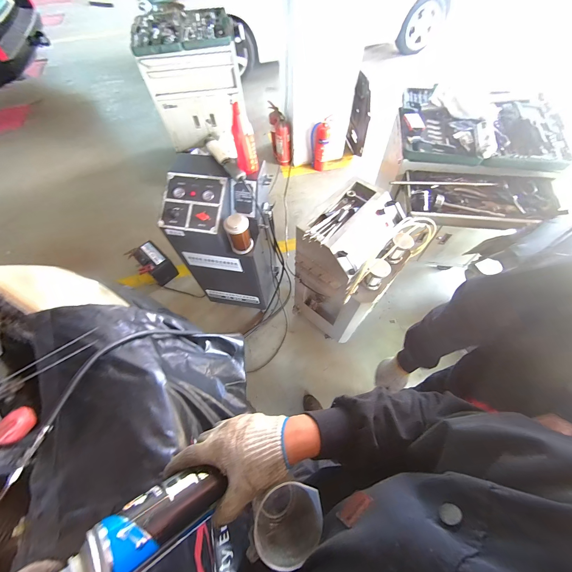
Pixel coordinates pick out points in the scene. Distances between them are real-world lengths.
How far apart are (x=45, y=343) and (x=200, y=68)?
2.28 m

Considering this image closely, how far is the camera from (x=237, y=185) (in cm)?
111.5

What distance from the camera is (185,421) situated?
65.1 cm

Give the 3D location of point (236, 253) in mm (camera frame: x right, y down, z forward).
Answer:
(-232, -155, 1186)

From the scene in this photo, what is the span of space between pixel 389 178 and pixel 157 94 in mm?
2018

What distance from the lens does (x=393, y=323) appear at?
69.36 inches

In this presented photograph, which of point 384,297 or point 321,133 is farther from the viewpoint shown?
point 321,133

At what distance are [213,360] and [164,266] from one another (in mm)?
1228

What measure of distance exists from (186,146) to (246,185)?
1869 mm

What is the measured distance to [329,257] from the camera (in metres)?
0.99

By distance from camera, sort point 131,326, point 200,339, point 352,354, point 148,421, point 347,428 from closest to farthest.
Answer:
1. point 347,428
2. point 148,421
3. point 131,326
4. point 200,339
5. point 352,354

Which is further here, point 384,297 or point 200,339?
point 384,297

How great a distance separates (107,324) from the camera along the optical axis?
0.71 metres

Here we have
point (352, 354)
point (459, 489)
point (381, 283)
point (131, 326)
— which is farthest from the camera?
point (352, 354)

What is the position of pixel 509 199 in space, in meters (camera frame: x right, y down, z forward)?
(1.046, -0.403, 1.173)

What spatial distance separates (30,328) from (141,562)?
67.4cm

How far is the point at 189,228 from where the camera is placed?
1.08 metres

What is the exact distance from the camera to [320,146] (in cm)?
238.6

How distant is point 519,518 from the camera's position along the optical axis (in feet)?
0.59

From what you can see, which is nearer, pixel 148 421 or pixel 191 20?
pixel 148 421

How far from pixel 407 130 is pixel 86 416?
1.56 meters

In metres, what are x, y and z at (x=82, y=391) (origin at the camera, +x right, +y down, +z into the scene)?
(-0.471, 0.243, 0.581)

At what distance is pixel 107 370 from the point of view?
0.62 meters
